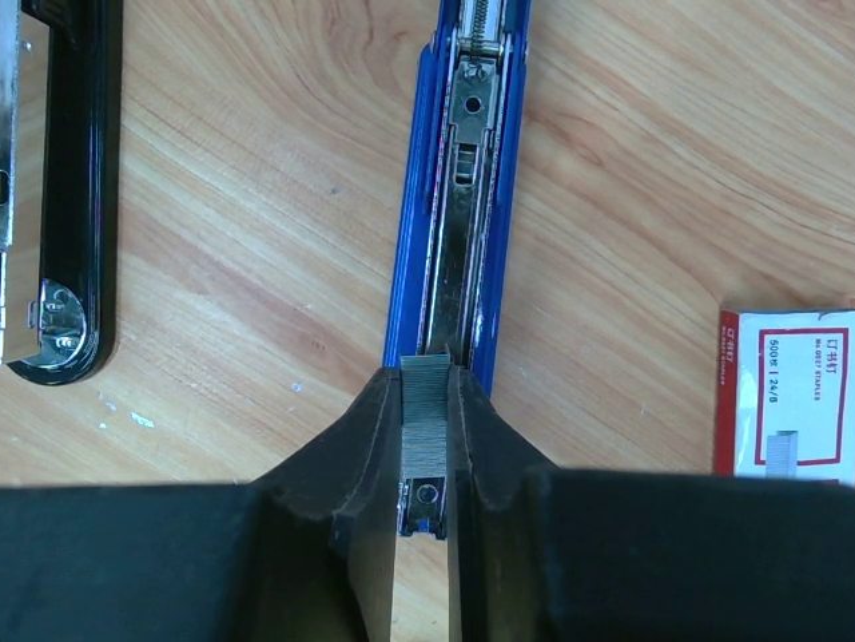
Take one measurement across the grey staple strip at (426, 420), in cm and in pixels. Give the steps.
Real size: about 3.2 cm
Edge pixels: (425, 356), (428, 476)
Size in pixels = sqrt((428 - 425)^2 + (476 - 356)^2) = 120 px
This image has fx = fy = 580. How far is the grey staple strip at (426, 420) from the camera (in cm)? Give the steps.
Distance = focal length * real size / size in pixels = 580 * 3.2 / 120 = 15.5 cm
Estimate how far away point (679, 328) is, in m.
0.186
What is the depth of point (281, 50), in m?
0.175
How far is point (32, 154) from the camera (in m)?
0.156
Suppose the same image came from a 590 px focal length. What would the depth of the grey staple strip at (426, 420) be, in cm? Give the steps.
Distance = focal length * real size / size in pixels = 590 * 3.2 / 120 = 15.7 cm
